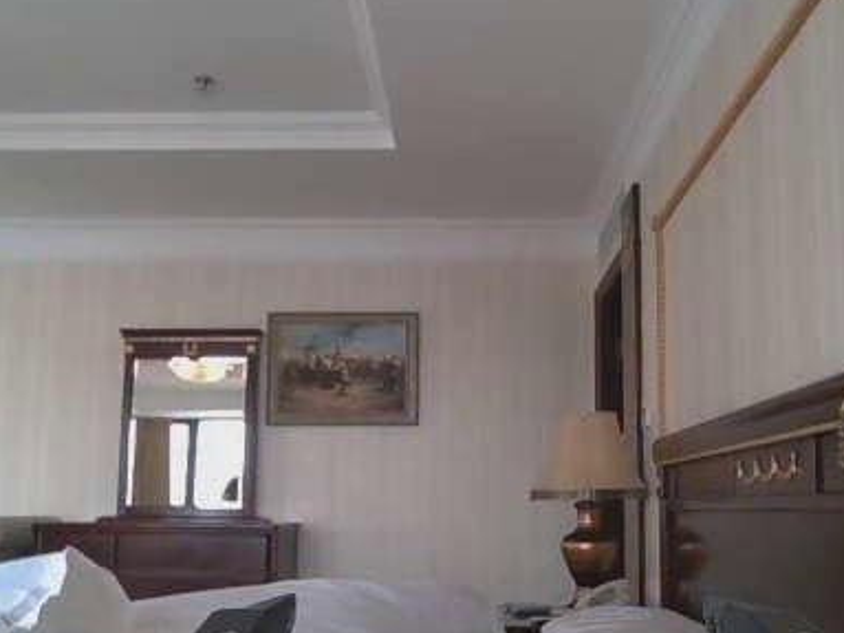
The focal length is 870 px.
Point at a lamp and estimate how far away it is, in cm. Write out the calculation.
Location: (591, 464)
Edge pixels: (560, 422), (618, 567)
Size in the image = √((618 - 560)² + (567 - 422)²) = 156 px
Actual size ≈ 57.1 cm
Depth = focal length × actual size / size in the image = 870 × 57.1 / 156 = 318.4 cm
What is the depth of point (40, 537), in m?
4.017
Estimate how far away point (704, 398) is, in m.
2.446
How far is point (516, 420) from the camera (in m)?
4.530
